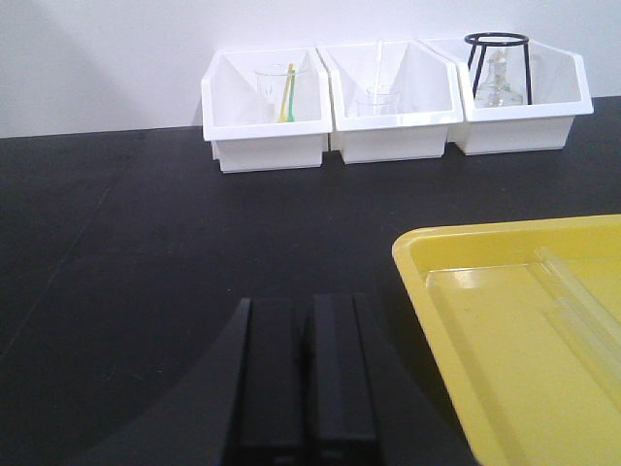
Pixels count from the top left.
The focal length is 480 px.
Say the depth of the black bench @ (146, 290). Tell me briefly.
41.0 cm, roughly.
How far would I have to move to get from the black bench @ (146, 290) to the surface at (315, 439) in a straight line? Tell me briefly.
Around 36.6 cm, point to point.
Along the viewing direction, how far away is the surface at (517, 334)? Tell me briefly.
It's roughly 34.2 cm from the lens.
